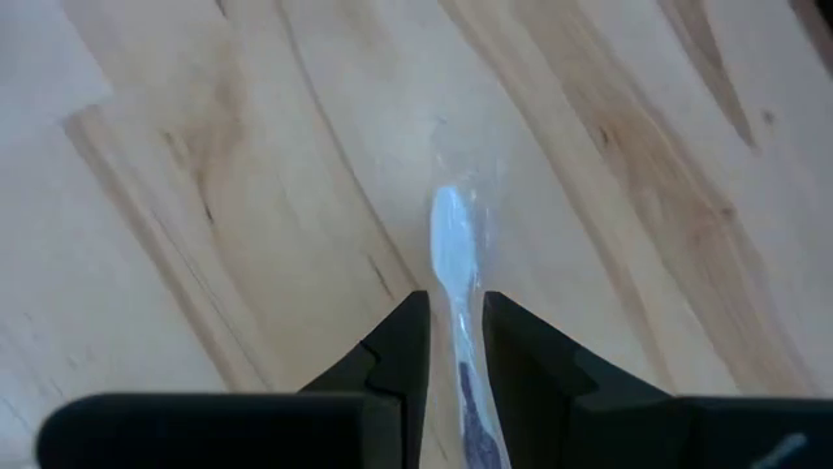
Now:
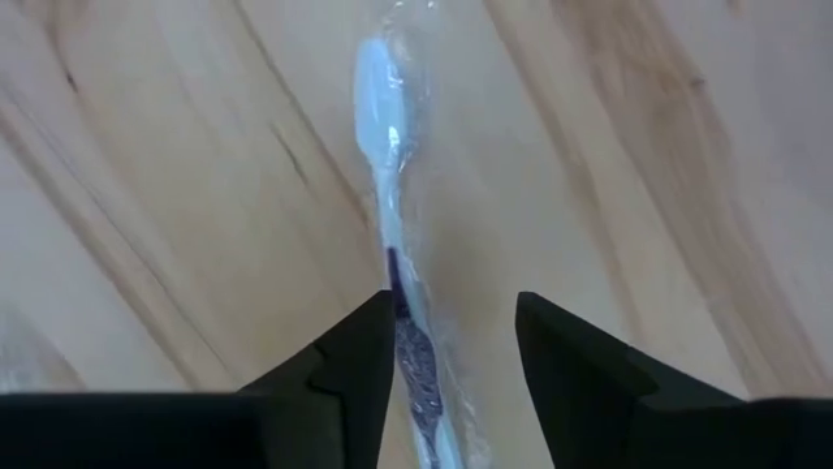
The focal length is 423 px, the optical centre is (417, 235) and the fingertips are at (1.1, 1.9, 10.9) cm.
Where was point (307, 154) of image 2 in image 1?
[395, 277]
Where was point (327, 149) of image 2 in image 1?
[411, 273]
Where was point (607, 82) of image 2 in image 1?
[648, 212]
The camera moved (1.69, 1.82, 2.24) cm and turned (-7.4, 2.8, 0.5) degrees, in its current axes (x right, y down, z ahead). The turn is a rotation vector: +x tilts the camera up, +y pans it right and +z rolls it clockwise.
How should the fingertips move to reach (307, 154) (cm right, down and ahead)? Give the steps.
Match in image 1: (395, 277)
Lens distortion: small
Without the rotation = (395, 277) rotated by (7.4, -2.8, -0.5) degrees = (374, 223)
Parallax in y = 223 - 154 = 69 px
Pixels from centre = 223 - 235 = -12 px
Depth = (focal length × move down - pixels from centre × move ahead) / parallax = (423 × 1.82 - (-12) × 2.24) / 69 = (769.86 - (-26.88)) / 69 = 796.74 / 69 = 11.5 cm
Right of the camera = (x - centre x) × depth / focal length = (307 - 417) × 11.5 / 423 = -3.0 cm
Down from the camera = (y - centre y) × depth / focal length = (154 - 235) × 11.5 / 423 = -2.2 cm
Offset = (right, down, depth) - fingertips = (-3.0, -2.2, 11.5) - (1.1, 1.9, 10.9) = (-4.1, -4.1, 0.6) cm
Would the fingertips close on that exact spot? no
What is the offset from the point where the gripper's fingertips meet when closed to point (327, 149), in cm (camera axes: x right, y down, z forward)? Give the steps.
Match in image 1: (411, 273)
Lens distortion: small
Without the rotation = (411, 273) rotated by (7.4, -2.8, -0.5) degrees = (390, 218)
Parallax in y = 218 - 149 = 69 px
Pixels from centre = 218 - 235 = -17 px
Depth = (focal length × move down - pixels from centre × move ahead) / parallax = (423 × 1.82 - (-17) × 2.24) / 69 = (769.86 - (-38.08)) / 69 = 807.94 / 69 = 11.7 cm
Right of the camera = (x - centre x) × depth / focal length = (327 - 417) × 11.7 / 423 = -2.5 cm
Down from the camera = (y - centre y) × depth / focal length = (149 - 235) × 11.7 / 423 = -2.4 cm
Offset = (right, down, depth) - fingertips = (-2.5, -2.4, 11.7) - (1.1, 1.9, 10.9) = (-3.6, -4.3, 0.8) cm
Would the fingertips close on that exact spot? no
